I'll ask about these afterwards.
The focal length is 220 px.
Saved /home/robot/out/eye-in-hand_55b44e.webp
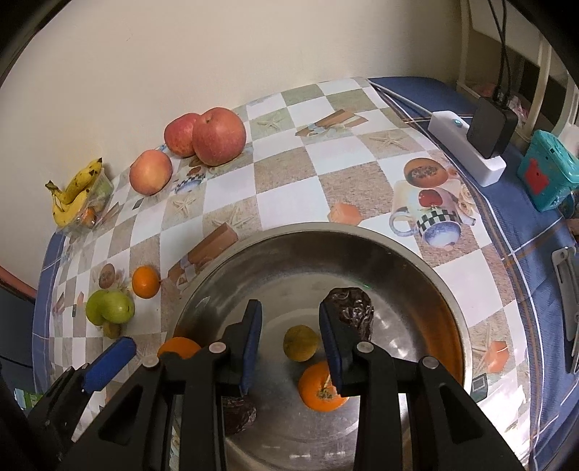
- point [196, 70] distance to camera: 26.9 centimeters
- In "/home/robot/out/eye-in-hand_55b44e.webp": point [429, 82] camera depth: 29.4 centimeters
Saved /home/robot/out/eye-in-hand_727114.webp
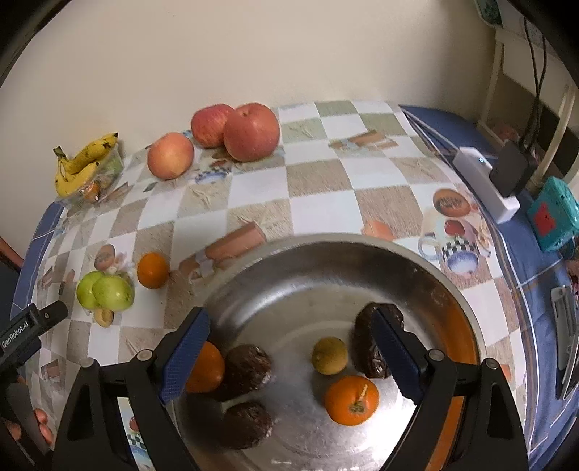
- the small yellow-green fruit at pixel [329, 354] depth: 13.4 centimeters
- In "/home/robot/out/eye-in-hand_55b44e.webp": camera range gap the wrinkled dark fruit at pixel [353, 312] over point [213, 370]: 7.1 centimeters
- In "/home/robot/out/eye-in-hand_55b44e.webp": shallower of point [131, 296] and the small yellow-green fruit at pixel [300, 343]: the small yellow-green fruit at pixel [300, 343]
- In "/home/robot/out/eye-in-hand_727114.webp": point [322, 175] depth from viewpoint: 23.6 centimeters
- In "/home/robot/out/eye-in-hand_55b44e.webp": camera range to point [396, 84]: 29.9 centimeters
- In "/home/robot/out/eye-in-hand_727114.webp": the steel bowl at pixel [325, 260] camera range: 17.3 centimeters
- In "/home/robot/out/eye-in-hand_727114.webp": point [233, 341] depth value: 16.4 centimeters
